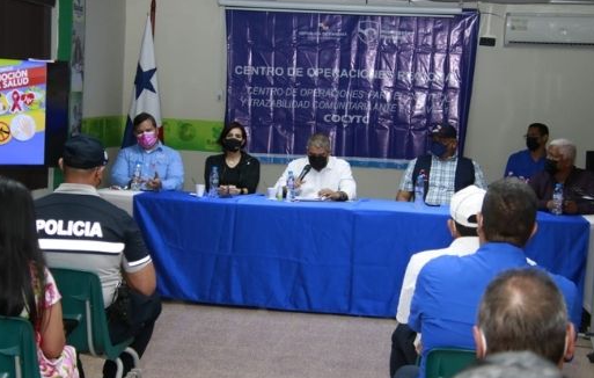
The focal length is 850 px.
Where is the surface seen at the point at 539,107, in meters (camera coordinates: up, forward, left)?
(0.79, 8.24, -2.34)

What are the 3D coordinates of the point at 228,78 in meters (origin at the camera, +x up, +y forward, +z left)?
(1.11, 8.52, 0.68)

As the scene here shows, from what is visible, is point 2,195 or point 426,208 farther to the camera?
point 426,208

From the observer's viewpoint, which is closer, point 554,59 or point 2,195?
point 2,195

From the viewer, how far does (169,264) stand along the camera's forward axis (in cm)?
599

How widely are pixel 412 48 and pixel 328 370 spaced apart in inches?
169

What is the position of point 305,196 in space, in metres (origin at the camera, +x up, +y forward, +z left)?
(-0.06, 6.27, -0.06)

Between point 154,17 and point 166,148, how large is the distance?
256 centimetres

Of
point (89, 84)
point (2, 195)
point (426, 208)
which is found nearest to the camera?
point (2, 195)

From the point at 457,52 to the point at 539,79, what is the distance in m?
0.83

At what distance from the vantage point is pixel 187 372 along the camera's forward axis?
4641 mm

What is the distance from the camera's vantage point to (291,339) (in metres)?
5.34

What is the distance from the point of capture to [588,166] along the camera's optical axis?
7.18m

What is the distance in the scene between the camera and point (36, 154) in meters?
5.52

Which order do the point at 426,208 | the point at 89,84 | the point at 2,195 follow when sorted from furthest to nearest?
the point at 89,84
the point at 426,208
the point at 2,195

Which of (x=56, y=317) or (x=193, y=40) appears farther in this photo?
(x=193, y=40)

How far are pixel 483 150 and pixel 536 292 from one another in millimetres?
6691

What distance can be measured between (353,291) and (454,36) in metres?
3.38

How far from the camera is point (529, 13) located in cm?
811

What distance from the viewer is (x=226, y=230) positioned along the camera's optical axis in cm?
587

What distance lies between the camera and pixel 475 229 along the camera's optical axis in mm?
3362

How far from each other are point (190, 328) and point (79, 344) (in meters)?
2.20

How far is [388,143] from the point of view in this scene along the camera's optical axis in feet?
27.4
